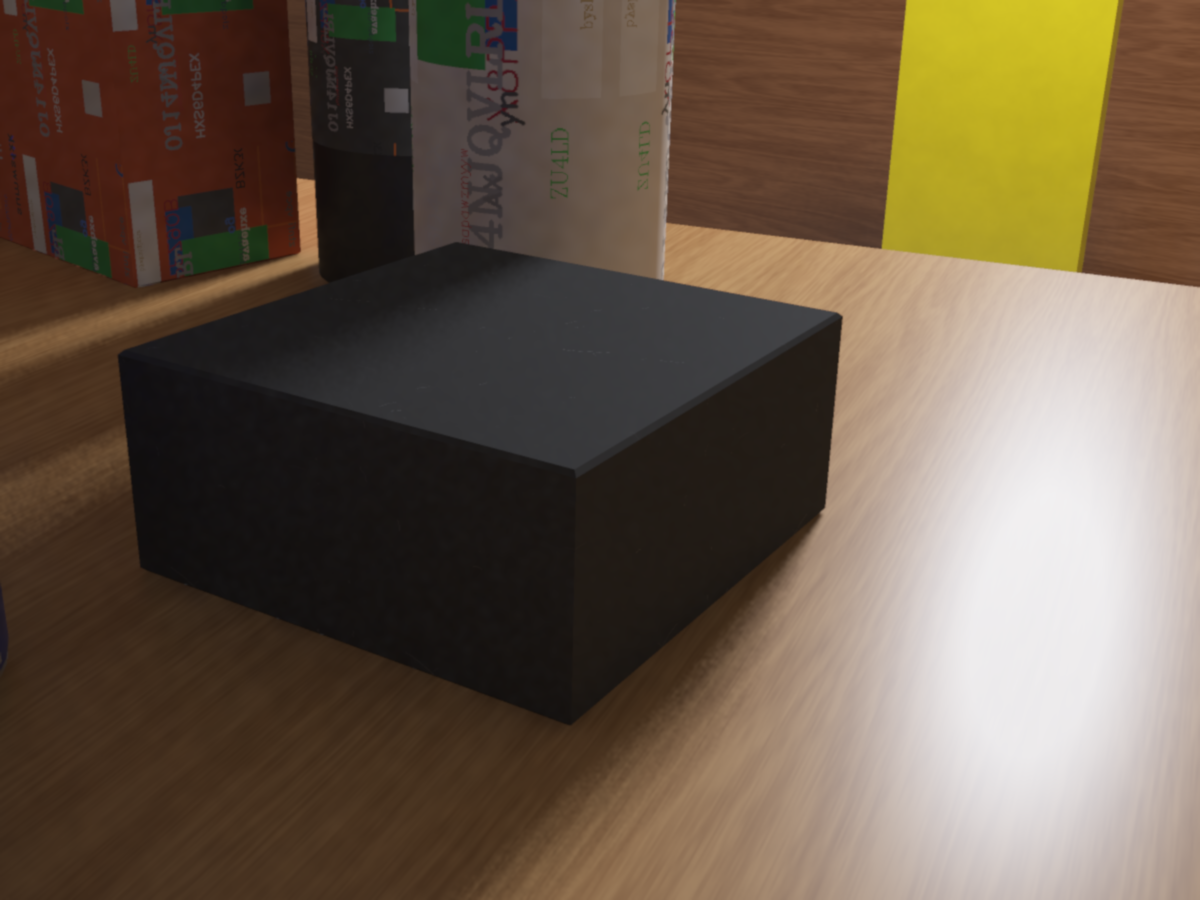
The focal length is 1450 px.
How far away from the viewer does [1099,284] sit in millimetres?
442

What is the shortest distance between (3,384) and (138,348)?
118 mm

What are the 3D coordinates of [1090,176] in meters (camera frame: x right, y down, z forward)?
(0.676, -0.377, 1.992)

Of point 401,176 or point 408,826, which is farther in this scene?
point 401,176

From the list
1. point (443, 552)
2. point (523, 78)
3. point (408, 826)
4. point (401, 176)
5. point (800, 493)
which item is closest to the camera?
point (408, 826)

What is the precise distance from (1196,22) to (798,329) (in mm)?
2667

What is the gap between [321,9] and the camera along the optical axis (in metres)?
0.391

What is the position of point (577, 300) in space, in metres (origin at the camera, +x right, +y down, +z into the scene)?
(-0.004, -0.028, 0.269)

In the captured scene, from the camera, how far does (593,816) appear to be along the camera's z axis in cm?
19.0

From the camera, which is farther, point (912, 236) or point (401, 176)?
point (912, 236)

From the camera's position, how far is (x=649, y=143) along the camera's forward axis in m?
0.339

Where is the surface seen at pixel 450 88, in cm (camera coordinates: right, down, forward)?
(-3.4, -8.2, 32.8)

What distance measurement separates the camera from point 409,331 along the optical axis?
0.818ft

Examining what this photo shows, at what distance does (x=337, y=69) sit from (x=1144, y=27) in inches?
101.68

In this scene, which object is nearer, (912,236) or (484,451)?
(484,451)

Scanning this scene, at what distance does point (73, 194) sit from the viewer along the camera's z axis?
1.380 feet

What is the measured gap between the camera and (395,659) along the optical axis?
22.4cm

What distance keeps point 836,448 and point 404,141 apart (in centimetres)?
15.7

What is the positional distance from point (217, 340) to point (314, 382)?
2.8 cm

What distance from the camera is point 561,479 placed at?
0.195 metres

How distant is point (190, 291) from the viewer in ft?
1.349

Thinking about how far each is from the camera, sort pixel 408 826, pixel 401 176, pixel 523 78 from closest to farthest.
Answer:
pixel 408 826 → pixel 523 78 → pixel 401 176
